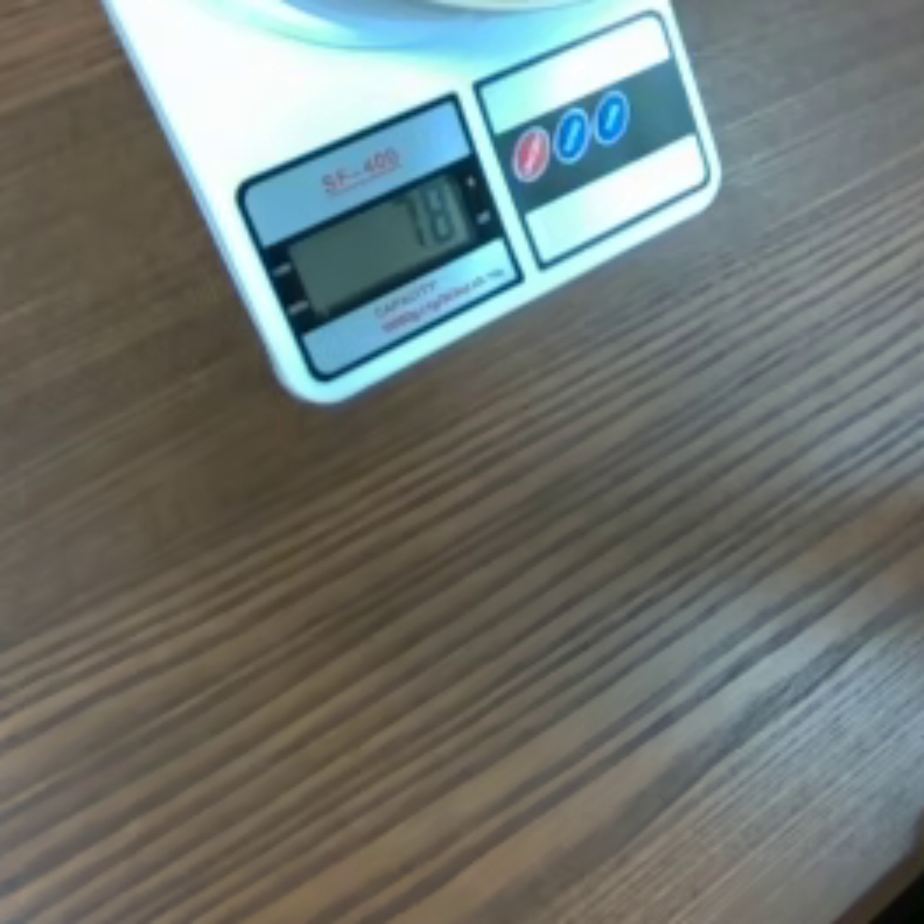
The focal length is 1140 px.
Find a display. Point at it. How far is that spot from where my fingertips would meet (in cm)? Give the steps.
Where the fingertips would meet: at (464, 776), depth ≈ 9.5 cm
Display: at (407, 232), depth ≈ 30.1 cm
Ahead = object depth - fingertip depth = 30.1 - 9.5 = 20.6 cm
Right of the fingertips ≈ -1.7 cm
Down from the fingertips ≈ -7.1 cm
Distance = √(ahead² + right² + down²) = √(20.6² + (-1.7)² + (-7.1)²) = 21.9 cm
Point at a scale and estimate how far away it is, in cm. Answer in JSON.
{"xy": [439, 162], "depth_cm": 30.3}
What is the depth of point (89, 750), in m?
0.283
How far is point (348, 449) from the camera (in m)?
0.312
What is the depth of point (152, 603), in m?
0.290
